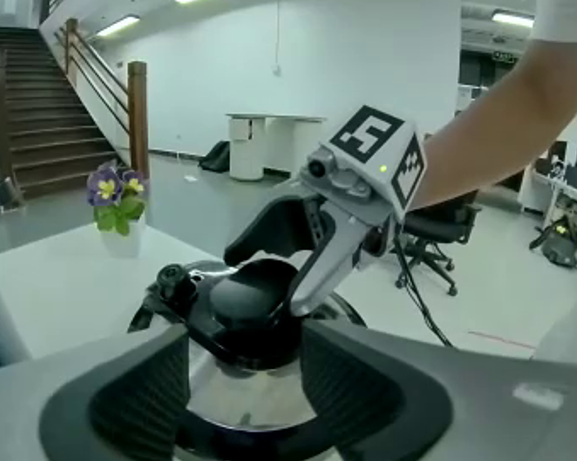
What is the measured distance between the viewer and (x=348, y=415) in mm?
79

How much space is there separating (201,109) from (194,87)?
36.4 cm

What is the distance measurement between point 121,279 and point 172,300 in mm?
181

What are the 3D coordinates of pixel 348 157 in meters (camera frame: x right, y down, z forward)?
(0.053, -0.063, 0.221)

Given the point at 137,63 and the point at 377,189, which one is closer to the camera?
the point at 377,189

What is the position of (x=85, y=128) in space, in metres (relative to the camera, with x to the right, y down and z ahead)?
(-2.446, -1.226, 2.366)

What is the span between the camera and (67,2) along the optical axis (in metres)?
2.201

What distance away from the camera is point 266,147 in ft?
10.081

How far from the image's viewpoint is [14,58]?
199.8cm

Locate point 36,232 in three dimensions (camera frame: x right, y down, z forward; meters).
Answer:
(-1.649, 0.060, 1.214)

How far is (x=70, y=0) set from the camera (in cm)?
216.7

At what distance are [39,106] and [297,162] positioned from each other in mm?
3290

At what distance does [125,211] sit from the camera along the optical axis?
0.315 meters

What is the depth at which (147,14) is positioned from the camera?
9.855 ft

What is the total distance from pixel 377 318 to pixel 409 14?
9.001 ft

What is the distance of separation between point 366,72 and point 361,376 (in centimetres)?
295.3

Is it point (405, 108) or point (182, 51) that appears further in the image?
point (182, 51)

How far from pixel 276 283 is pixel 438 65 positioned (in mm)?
2883

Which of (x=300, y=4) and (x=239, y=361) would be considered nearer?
(x=239, y=361)

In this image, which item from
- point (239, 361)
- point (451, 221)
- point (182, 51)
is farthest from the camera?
point (182, 51)

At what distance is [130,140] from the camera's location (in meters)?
2.331

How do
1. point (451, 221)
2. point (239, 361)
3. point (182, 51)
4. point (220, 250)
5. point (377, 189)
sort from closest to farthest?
1. point (239, 361)
2. point (377, 189)
3. point (220, 250)
4. point (451, 221)
5. point (182, 51)

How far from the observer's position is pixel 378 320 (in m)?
1.473
